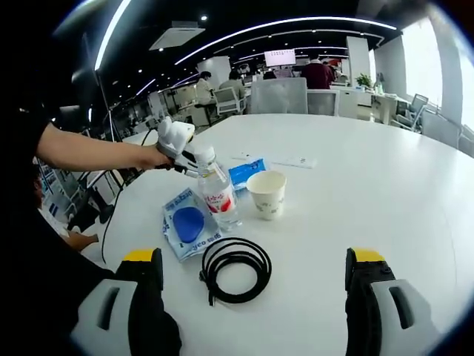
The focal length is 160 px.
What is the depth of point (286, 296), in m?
0.194
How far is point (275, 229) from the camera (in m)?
0.307
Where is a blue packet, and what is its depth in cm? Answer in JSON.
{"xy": [242, 172], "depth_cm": 42.3}
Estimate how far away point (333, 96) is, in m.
1.040
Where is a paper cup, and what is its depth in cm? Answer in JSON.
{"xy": [265, 185], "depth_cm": 29.9}
